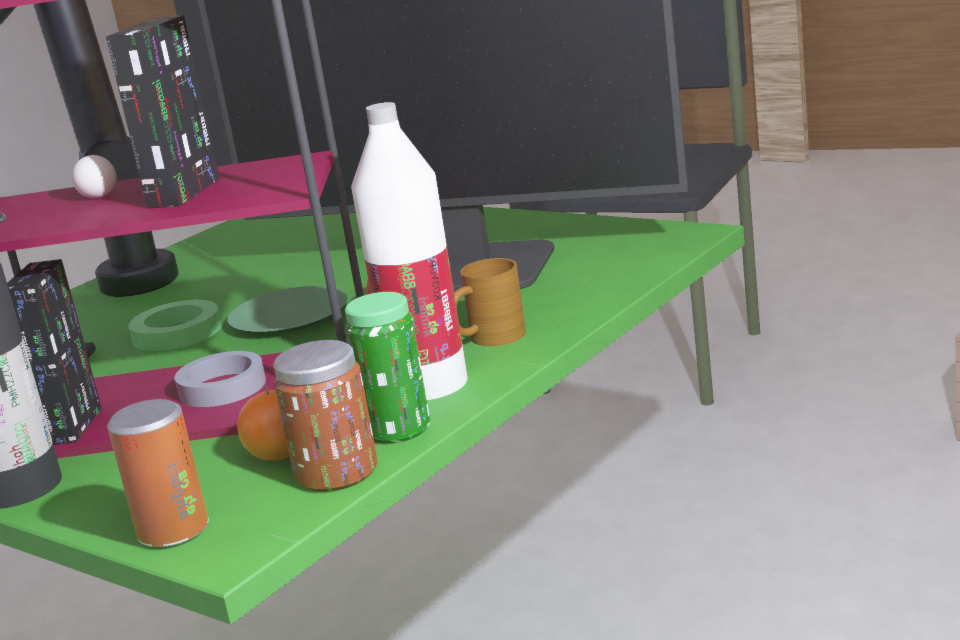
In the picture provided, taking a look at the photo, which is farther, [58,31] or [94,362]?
[58,31]

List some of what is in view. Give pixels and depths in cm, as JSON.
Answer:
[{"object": "plate", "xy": [284, 310], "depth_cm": 176.1}, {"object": "monitor", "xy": [466, 100], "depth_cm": 172.2}]

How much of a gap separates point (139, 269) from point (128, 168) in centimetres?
14.6

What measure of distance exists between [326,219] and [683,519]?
858 millimetres

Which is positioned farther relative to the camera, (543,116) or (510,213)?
(510,213)

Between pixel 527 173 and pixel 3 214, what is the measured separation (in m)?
0.66

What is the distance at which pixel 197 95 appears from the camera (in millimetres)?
1424

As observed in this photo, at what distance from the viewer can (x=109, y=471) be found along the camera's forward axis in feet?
4.55

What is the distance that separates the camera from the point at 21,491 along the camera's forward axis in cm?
134.1

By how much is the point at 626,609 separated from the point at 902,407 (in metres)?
0.86

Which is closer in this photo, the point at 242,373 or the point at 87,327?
the point at 242,373

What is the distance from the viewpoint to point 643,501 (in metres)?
2.53

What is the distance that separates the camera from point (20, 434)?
1328 mm

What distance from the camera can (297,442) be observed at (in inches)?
49.65

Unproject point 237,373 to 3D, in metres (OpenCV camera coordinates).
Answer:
(-0.281, 0.062, 1.561)

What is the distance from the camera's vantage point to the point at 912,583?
2161 millimetres

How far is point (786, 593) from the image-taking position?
7.169ft

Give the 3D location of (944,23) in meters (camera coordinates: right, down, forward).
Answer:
(1.453, -0.928, 4.220)
